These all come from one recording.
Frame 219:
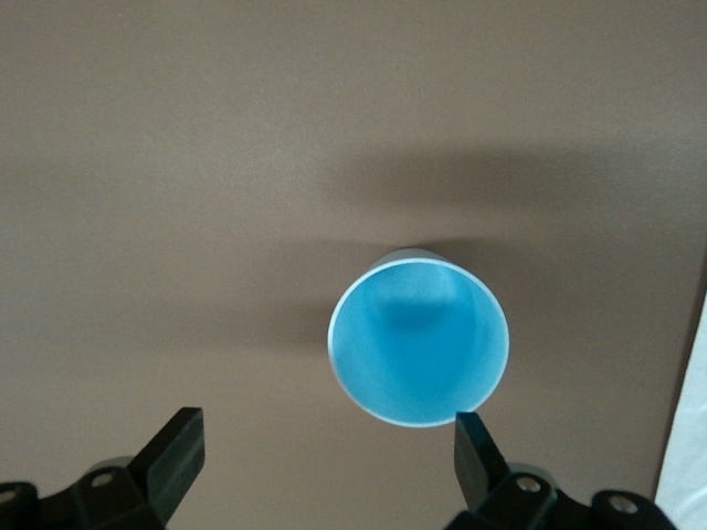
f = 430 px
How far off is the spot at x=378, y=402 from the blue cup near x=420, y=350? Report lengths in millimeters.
About 60 mm.
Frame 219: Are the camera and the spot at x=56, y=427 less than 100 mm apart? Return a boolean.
False
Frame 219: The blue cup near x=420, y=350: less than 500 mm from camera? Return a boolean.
True
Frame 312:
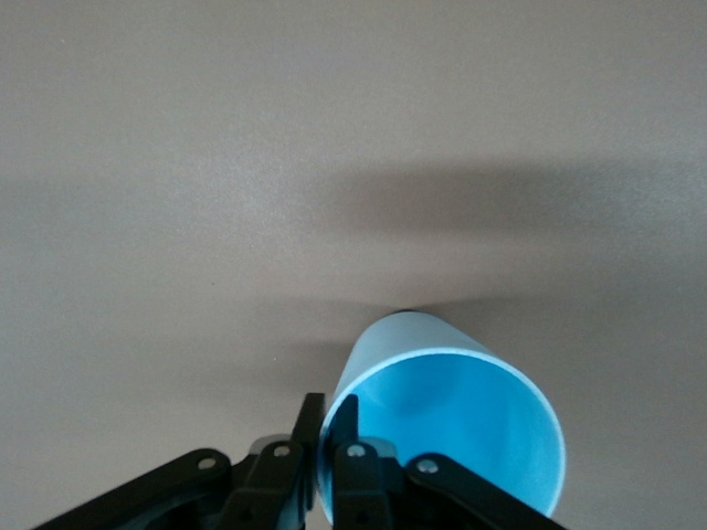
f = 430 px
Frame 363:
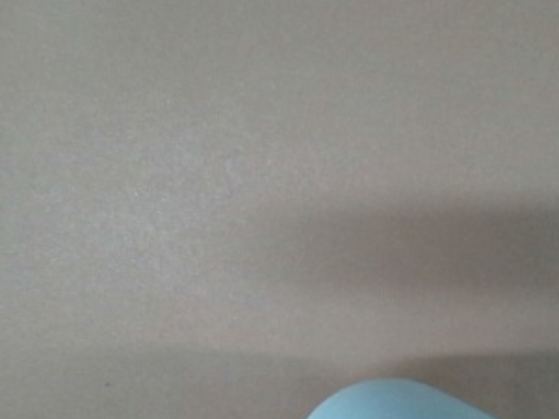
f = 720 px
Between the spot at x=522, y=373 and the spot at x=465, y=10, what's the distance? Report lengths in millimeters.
About 124 mm.
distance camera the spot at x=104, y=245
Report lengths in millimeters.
About 258 mm.
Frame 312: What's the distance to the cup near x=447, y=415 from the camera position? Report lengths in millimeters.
About 204 mm.
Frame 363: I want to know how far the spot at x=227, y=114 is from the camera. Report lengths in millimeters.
About 254 mm.
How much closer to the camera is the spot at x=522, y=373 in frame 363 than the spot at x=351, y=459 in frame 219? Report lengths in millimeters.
53 mm.
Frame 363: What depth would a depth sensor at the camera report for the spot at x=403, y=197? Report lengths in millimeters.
About 245 mm.
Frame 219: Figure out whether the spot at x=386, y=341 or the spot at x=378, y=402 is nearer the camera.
The spot at x=378, y=402.
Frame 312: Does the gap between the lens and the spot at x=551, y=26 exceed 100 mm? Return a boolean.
True
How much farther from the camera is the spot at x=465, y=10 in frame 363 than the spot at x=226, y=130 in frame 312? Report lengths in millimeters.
46 mm.
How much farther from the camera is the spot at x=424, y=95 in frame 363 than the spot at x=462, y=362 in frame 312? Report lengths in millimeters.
40 mm.
